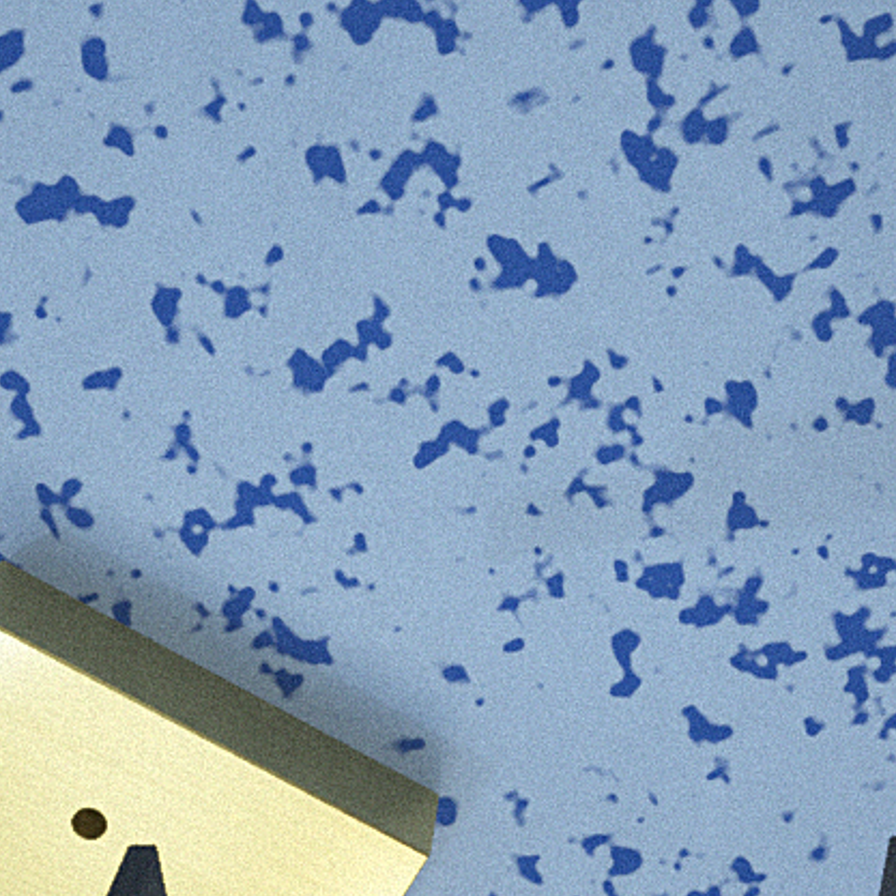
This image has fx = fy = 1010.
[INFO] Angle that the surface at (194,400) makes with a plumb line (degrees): 90
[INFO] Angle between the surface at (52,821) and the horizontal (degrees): 0
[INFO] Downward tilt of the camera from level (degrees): 77
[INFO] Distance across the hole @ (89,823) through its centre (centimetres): 0.6
